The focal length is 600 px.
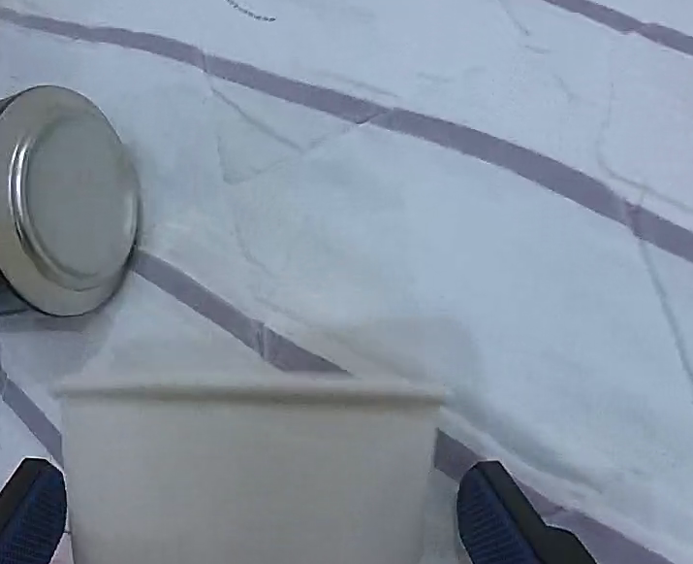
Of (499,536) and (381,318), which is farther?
(381,318)

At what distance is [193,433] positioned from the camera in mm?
78

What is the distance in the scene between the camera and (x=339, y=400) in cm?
8.2

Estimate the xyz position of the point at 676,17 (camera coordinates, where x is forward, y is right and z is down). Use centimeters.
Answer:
(14.3, 9.8, -7.6)

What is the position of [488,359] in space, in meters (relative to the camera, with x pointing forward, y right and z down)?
(0.128, 0.031, 0.017)

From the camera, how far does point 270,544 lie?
0.256 ft

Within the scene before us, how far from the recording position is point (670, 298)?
4.71 inches

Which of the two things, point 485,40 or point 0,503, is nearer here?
point 0,503

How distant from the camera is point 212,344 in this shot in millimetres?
151

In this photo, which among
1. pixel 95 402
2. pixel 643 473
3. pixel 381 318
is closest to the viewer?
pixel 95 402

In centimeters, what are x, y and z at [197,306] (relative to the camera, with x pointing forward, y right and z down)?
(15.6, -4.0, 0.6)

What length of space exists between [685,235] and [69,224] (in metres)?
0.15

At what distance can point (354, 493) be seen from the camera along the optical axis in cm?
8.3

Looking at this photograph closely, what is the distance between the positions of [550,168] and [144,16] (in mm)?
162

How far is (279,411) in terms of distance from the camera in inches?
3.12

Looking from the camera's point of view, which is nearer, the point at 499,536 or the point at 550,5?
the point at 499,536

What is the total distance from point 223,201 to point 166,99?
5.0 centimetres

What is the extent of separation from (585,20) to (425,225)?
0.08 metres

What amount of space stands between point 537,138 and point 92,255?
0.393 feet

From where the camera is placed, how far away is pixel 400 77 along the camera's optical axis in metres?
0.16

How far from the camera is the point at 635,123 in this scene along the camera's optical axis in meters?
0.14

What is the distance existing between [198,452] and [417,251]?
0.08 meters

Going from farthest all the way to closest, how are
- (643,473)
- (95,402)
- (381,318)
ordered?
(381,318) > (643,473) > (95,402)
